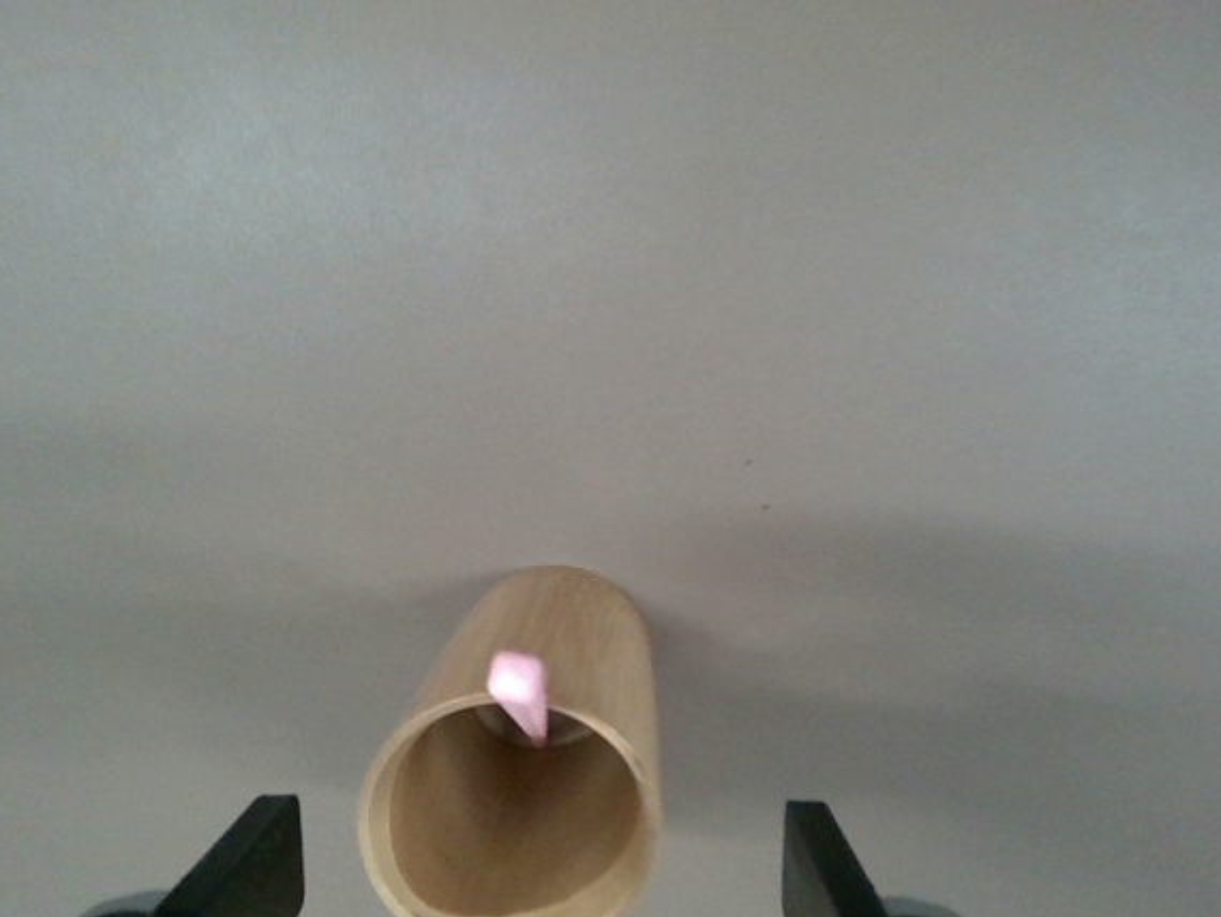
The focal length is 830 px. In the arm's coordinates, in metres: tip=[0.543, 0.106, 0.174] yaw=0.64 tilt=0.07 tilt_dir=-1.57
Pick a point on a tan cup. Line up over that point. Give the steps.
Tan cup: pixel (506, 847)
Where the gripper would land: (571, 708)
Gap right in the picture ≈ -0.025 m
Gap up in the picture ≈ -0.064 m
Picture right, in the arm's axes = (cos(yaw), sin(yaw)) = (cos(0.64), sin(0.64)) = (0.802, 0.597)
Picture up, in the arm's axes = (-sin(yaw), cos(yaw)) = (-0.597, 0.802)
Move = gap right × picture right + gap up × picture up = -0.025 × (0.802, 0.597) + (-0.064) × (-0.597, 0.802) = (0.018, -0.066) m
New position = tip + move = (0.543, 0.106) + (0.018, -0.066) = (0.561, 0.040) m
Distance to move = √(0.018² + (-0.066)²) = 0.068 m
Lined up before moving (within 0.02 m)? 0.068 ≥ 0.02, so no
